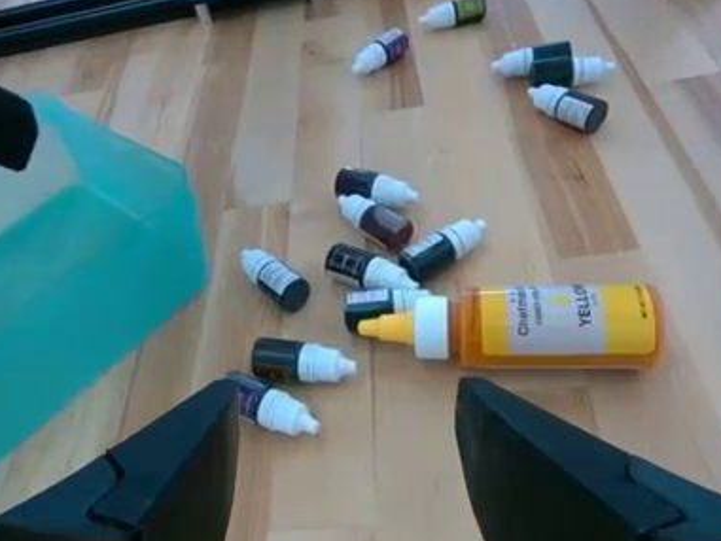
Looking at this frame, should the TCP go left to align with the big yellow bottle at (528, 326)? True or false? false
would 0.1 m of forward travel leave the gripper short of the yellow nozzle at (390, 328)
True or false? true
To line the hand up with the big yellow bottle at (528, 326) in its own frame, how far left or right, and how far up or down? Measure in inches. Move 3.3 in right and 1.5 in down.
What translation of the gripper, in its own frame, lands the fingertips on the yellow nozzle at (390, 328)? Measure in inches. It's 1.2 in right, 1.9 in down and 6.2 in forward in the gripper's frame.
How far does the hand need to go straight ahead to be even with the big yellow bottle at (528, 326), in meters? That'd be 0.131 m.
